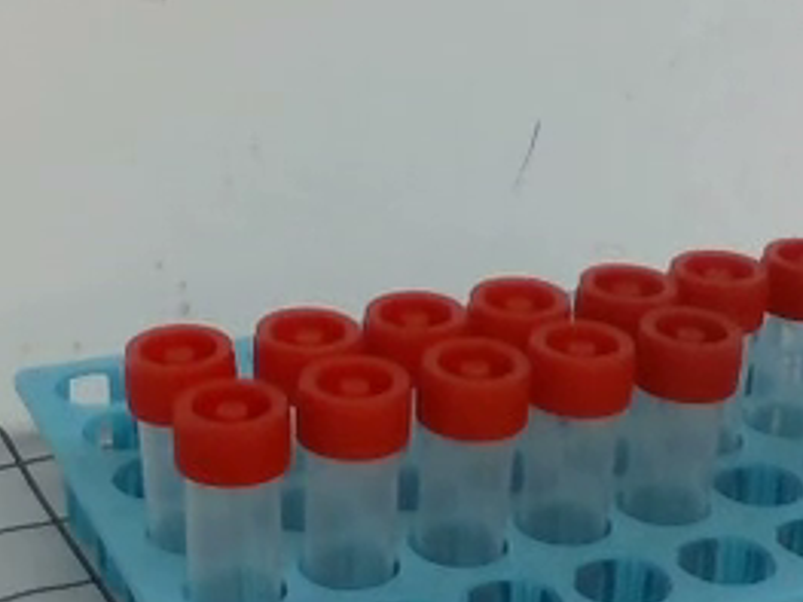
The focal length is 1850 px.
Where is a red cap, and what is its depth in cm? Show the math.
Position in the image: (169, 359)
Opposite edges: (126, 374), (233, 374)
Apparent size = 233 - 126 = 107 px
Actual size ~ 2.6 cm
Distance from the camera = focal length * actual size / apparent size = 1850 * 2.6 / 107 = 45.0 cm
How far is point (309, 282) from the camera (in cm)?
67.7
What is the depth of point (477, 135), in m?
0.68
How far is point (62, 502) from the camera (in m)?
0.59
